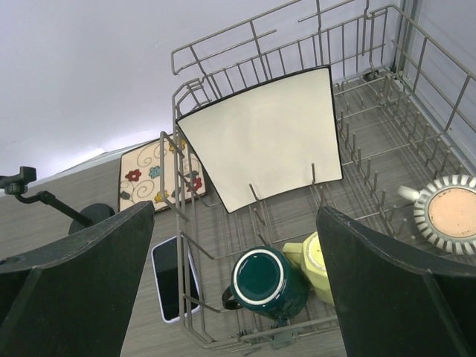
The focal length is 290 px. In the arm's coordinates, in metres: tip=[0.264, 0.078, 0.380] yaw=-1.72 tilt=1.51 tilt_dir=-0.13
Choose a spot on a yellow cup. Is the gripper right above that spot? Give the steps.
Yellow cup: at (316, 260)
Going straight down, the gripper lands at: (313, 329)
Error right in the picture ≈ 0.027 m
Error up in the picture ≈ 0.050 m
Picture right, in the arm's axes = (cos(yaw), sin(yaw)) = (cos(-1.72), sin(-1.72)) = (-0.149, -0.989)
Picture up, in the arm's axes = (-sin(yaw), cos(yaw)) = (0.989, -0.149)
Move = error right × picture right + error up × picture up = 0.027 × (-0.149, -0.989) + 0.050 × (0.989, -0.149) = (0.045, -0.034) m
Target = tip + move = (0.264, 0.078) + (0.045, -0.034) = (0.309, 0.044) m
Length of the move = √(0.045² + (-0.034)²) = 0.056 m
Lined up (within 0.02 m)? 0.056 ≥ 0.02, so no
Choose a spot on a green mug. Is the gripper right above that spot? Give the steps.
Green mug: at (268, 282)
Going straight down, the gripper lands at: (313, 329)
Error right in the picture ≈ -0.037 m
Error up in the picture ≈ 0.037 m
Picture right, in the arm's axes = (cos(yaw), sin(yaw)) = (cos(-1.72), sin(-1.72)) = (-0.149, -0.989)
Picture up, in the arm's axes = (-sin(yaw), cos(yaw)) = (0.989, -0.149)
Move = error right × picture right + error up × picture up = -0.037 × (-0.149, -0.989) + 0.037 × (0.989, -0.149) = (0.042, 0.031) m
Target = tip + move = (0.264, 0.078) + (0.042, 0.031) = (0.306, 0.109) m
Length of the move = √(0.042² + 0.031²) = 0.052 m
Lined up (within 0.02 m)? 0.052 ≥ 0.02, so no
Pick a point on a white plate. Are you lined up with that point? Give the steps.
White plate: at (264, 146)
Going straight down, the gripper lands at: (313, 329)
Error right in the picture ≈ -0.022 m
Error up in the picture ≈ 0.229 m
Picture right, in the arm's axes = (cos(yaw), sin(yaw)) = (cos(-1.72), sin(-1.72)) = (-0.149, -0.989)
Picture up, in the arm's axes = (-sin(yaw), cos(yaw)) = (0.989, -0.149)
Move = error right × picture right + error up × picture up = -0.022 × (-0.149, -0.989) + 0.229 × (0.989, -0.149) = (0.230, -0.012) m
Target = tip + move = (0.264, 0.078) + (0.230, -0.012) = (0.494, 0.066) m
Length of the move = √(0.230² + (-0.012)²) = 0.230 m
Lined up (within 0.02 m)? 0.230 ≥ 0.02, so no
